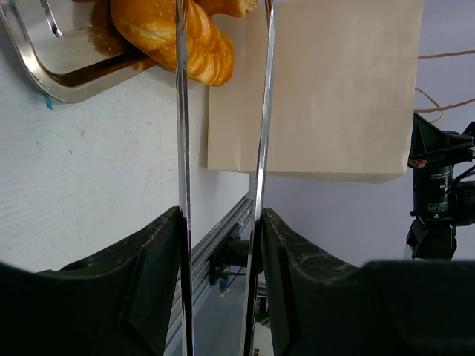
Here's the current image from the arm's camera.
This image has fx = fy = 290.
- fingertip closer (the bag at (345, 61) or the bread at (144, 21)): The bread
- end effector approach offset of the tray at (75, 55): 13 cm
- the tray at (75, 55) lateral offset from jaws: Left: 12 cm
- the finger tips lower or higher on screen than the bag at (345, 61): Lower
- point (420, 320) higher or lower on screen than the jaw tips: Lower
